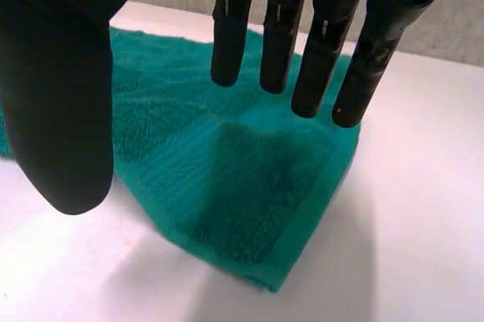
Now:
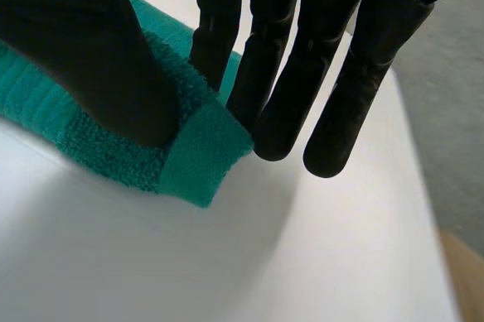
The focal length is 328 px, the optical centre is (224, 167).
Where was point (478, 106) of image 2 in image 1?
out of view
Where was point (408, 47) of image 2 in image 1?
out of view
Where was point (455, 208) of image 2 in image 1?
out of view
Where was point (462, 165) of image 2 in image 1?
out of view
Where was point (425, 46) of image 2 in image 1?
out of view
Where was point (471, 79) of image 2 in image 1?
out of view
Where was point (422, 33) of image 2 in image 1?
out of view
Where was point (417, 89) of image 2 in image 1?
out of view
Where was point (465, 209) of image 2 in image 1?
out of view
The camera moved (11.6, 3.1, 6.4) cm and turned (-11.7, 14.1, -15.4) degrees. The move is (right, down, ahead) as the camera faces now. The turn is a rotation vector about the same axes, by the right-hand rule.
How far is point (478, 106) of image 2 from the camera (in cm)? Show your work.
Match in image 1: out of view, so can't triangulate
Depth ≈ 57.1 cm
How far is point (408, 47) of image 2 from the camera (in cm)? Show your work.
Match in image 1: out of view, so can't triangulate
Depth ≈ 55.0 cm
